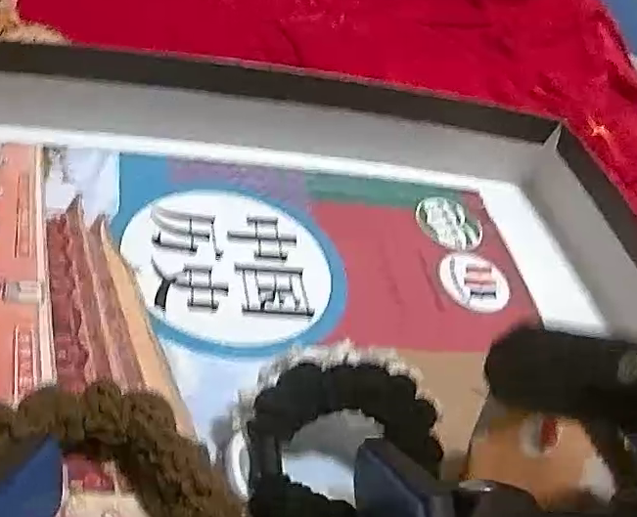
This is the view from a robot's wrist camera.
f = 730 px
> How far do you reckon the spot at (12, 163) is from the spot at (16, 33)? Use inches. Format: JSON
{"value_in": 5.3}
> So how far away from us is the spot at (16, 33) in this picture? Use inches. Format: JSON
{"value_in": 13.6}
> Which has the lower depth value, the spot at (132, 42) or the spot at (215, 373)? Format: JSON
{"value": "spot at (215, 373)"}
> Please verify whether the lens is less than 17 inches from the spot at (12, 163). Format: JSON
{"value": true}
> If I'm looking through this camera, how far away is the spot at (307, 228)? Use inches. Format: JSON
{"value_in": 10.8}
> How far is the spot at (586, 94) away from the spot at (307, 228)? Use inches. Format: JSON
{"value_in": 12.3}
